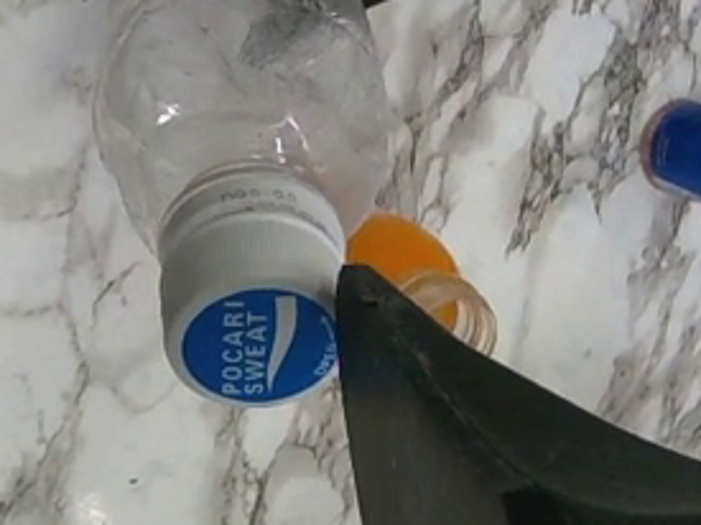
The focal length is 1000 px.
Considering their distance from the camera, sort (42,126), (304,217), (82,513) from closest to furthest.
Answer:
(304,217) < (42,126) < (82,513)

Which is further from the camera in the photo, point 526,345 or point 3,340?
point 526,345

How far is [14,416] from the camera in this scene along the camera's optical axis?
0.420 metres

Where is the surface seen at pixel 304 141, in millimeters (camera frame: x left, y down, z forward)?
(8, -20, 168)

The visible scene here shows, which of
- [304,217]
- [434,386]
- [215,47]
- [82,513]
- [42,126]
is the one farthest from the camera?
[82,513]

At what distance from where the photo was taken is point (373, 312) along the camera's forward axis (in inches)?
4.85

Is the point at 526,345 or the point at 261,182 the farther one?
the point at 526,345

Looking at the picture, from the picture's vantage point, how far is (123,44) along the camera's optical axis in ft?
0.614

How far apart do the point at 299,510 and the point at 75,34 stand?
0.255 metres

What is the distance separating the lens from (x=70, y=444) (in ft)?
1.429

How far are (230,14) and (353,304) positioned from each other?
0.071 m

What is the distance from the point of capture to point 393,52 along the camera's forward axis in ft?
1.507

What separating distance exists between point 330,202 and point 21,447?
30.5cm

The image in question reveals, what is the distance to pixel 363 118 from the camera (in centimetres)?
18.1

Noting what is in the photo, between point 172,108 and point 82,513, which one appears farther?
point 82,513

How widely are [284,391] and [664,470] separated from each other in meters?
0.089

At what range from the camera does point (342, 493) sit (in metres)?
0.512

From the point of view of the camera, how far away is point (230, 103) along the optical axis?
17.0 centimetres

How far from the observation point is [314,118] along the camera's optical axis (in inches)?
6.74

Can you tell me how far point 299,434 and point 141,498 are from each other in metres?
0.081

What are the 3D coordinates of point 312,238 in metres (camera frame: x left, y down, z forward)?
(0.006, -0.004, 0.151)

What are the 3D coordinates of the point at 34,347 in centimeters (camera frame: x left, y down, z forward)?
(13.4, 3.7, 41.6)

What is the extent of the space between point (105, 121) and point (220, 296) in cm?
6.5
